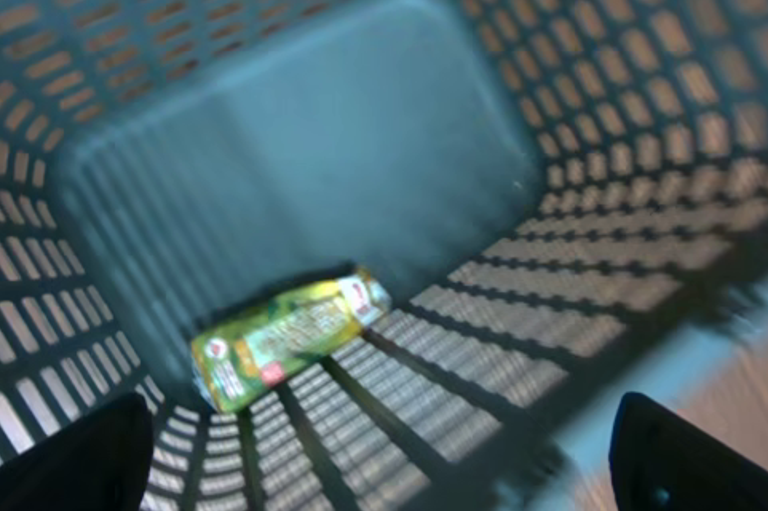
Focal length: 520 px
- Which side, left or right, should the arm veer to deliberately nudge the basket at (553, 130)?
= right
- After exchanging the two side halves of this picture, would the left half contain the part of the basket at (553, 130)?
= yes
